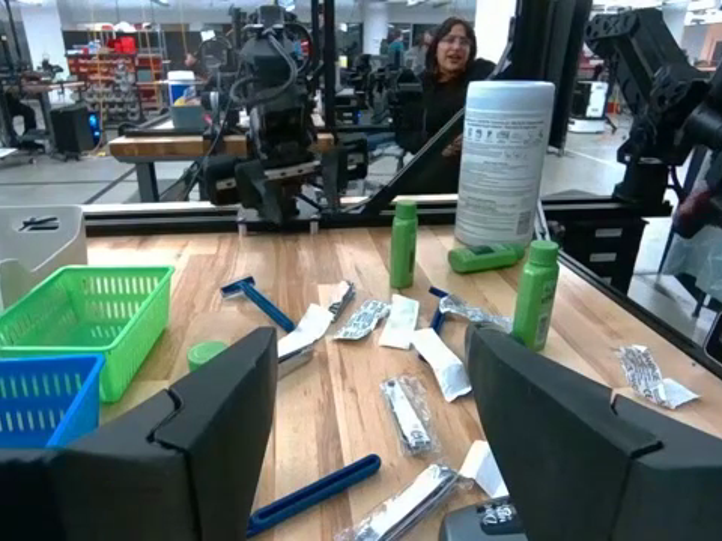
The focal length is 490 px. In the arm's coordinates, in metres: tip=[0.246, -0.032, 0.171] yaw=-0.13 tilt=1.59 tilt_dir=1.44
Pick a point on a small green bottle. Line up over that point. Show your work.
Small green bottle: at (539, 275)
Where the gripper would land: below the picture
Offset right in the picture ≈ 0.159 m
Offset up in the picture ≈ 0.281 m
Picture right, in the arm's axes = (cos(yaw), sin(yaw)) = (cos(-0.13), sin(-0.13)) = (0.992, -0.130)
Picture up, in the arm's axes = (-sin(yaw), cos(yaw)) = (0.130, 0.992)
Move = offset right * picture right + offset up * picture up = 0.159 * (0.992, -0.130) + 0.281 * (0.130, 0.992) = (0.194, 0.258) m
New position = tip + move = (0.246, -0.032) + (0.194, 0.258) = (0.440, 0.226) m
Distance to move = sqrt(0.194^2 + 0.258^2) = 0.323 m
Lined up before the move (within 0.02 m)? 0.323 >= 0.02, so no
